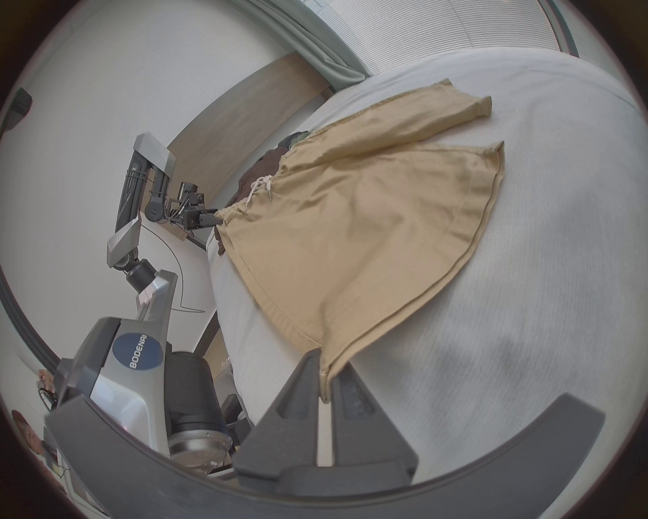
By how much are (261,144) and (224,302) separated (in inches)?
39.13

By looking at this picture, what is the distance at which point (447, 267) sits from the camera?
0.10 m

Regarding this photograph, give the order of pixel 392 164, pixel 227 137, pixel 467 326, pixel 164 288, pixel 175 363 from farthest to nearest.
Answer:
pixel 227 137 → pixel 164 288 → pixel 175 363 → pixel 392 164 → pixel 467 326

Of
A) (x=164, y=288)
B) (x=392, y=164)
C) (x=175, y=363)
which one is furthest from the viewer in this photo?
(x=164, y=288)

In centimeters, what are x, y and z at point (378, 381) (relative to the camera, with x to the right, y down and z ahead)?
(3.6, 7.7, 9.4)

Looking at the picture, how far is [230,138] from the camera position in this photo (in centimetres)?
79.2

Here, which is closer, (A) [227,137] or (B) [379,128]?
(B) [379,128]

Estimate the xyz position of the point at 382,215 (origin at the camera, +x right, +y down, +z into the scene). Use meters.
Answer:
(0.054, -0.040, 0.152)

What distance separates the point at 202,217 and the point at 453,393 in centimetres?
51.9

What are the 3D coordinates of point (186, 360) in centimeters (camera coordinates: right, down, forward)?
(-25.8, 19.0, 25.0)

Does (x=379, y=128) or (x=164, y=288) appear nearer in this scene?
(x=379, y=128)

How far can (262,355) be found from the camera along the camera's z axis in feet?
0.56

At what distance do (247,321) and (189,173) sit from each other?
3.147ft

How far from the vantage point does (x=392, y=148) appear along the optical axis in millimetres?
208

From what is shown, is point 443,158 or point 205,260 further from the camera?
point 205,260

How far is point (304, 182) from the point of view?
286 millimetres

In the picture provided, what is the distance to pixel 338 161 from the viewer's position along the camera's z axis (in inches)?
10.24

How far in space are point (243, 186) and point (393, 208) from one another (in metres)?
0.57

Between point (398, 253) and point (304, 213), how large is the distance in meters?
0.15

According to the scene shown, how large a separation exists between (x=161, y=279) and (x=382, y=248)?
0.54 metres

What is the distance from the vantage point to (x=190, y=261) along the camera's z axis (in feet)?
2.95

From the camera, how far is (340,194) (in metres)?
0.22

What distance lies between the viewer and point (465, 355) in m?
0.07
